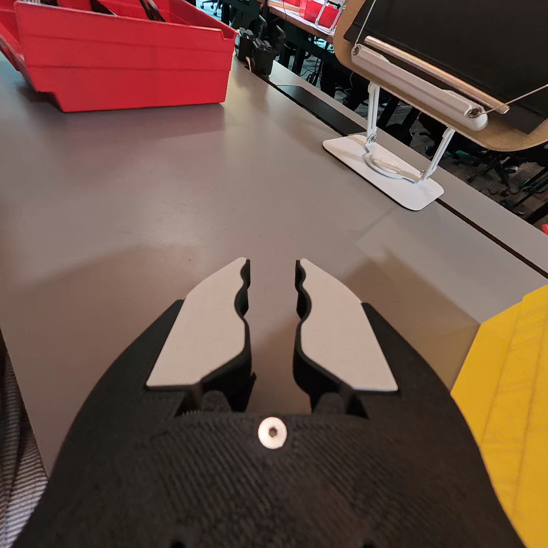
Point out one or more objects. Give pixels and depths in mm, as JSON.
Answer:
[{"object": "red bin", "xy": [124, 65], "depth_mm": 309}, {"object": "yellow bin", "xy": [510, 400], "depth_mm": 141}, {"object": "bare grey table", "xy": [177, 207], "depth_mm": 260}]

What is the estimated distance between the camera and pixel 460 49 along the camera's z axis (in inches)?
10.79

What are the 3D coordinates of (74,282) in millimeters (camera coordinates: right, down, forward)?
(-160, 7, 184)

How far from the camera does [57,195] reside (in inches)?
9.02

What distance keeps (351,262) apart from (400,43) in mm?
307

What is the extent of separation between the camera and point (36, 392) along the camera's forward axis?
14.0 centimetres

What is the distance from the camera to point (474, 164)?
9.530 feet

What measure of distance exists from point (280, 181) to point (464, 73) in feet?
0.816

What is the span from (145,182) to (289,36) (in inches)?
89.17

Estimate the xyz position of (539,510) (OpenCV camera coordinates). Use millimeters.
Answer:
(101, 90, 88)

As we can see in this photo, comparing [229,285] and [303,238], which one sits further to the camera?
[303,238]

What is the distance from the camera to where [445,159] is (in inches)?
110.45

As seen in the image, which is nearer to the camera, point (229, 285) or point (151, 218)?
point (229, 285)

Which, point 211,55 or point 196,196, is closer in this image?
point 196,196

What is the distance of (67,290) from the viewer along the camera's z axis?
17.9 cm

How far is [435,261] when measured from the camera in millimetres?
319

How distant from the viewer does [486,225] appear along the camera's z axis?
42.2 centimetres

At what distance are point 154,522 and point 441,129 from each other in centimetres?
242.3
